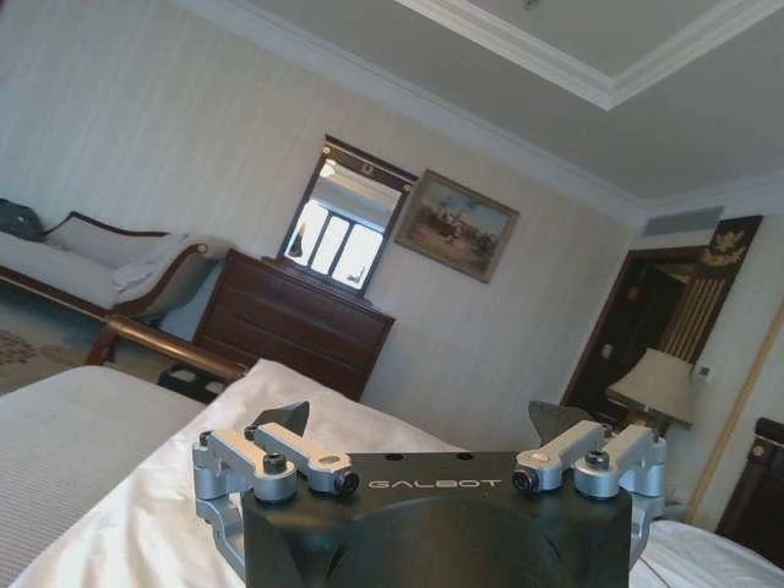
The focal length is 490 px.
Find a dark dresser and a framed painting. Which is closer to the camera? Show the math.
Dark dresser: pixel (293, 324), depth ≈ 316.1 cm
Framed painting: pixel (457, 226), depth ≈ 370.6 cm
Comparison: 316.1 < 370.6
Answer: dark dresser
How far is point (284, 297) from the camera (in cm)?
314.1
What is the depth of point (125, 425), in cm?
123.5
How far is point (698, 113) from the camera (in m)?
2.49
